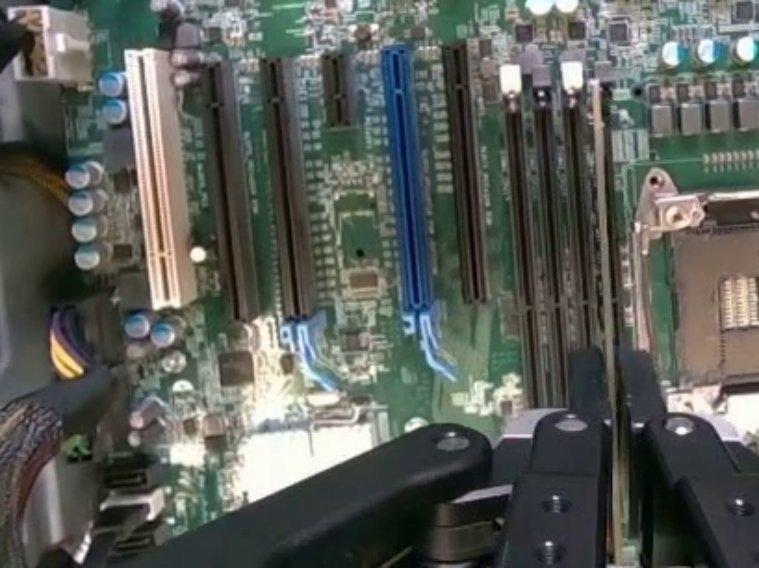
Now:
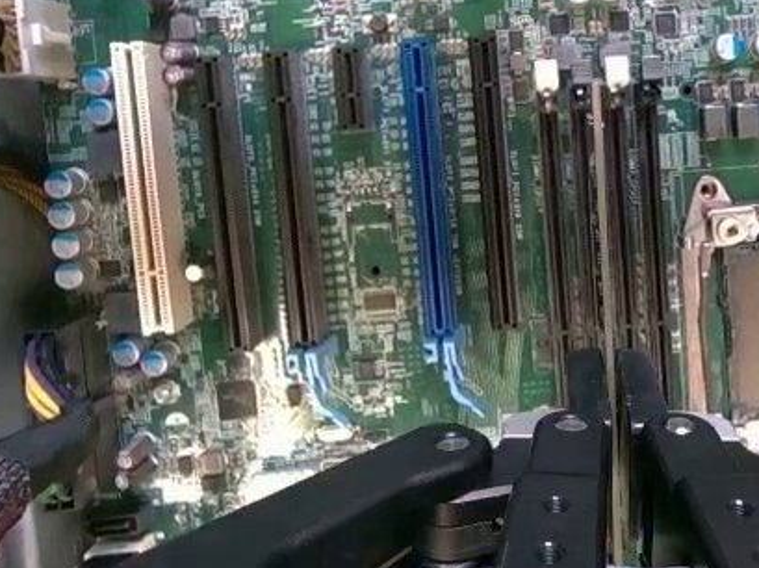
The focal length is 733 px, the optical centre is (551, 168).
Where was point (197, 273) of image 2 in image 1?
[201, 255]
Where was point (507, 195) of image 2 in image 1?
[477, 186]
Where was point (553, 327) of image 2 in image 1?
[519, 303]
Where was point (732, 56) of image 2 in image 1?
[676, 62]
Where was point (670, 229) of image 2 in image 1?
[623, 216]
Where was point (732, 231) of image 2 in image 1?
[677, 217]
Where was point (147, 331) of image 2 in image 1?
[157, 305]
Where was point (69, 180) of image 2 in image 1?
[87, 172]
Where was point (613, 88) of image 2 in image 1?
[569, 90]
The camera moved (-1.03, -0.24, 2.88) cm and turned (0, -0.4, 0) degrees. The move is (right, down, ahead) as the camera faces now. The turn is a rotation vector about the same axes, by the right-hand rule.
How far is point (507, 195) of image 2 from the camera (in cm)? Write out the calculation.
Same point in image 1: (477, 186)
Lens distortion: small
Without the rotation = (477, 186) rotated by (0, 0.4, 0) degrees = (482, 186)
Shift in x = 482 − 507 = -25 px
Pixels from centre = 482 − 551 = -69 px
Depth = (focal length × move right − pixels from centre × move ahead) ÷ shift = (733 × (-1.03) − (-69) × 2.88) ÷ (-25) = (-754.99 − (-198.72)) ÷ (-25) = -556.27 ÷ (-25) = 22.3 cm
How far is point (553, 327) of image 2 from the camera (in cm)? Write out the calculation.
Same point in image 1: (519, 303)
Lens distortion: small
Without the rotation = (519, 303) rotated by (0, 0.4, 0) degrees = (524, 303)
Shift in x = 524 − 553 = -29 px
Pixels from centre = 524 − 551 = -27 px
Depth = (focal length × move right − pixels from centre × move ahead) ÷ shift = (733 × (-1.03) − (-27) × 2.88) ÷ (-29) = (-754.99 − (-77.76)) ÷ (-29) = -677.23 ÷ (-29) = 23.4 cm
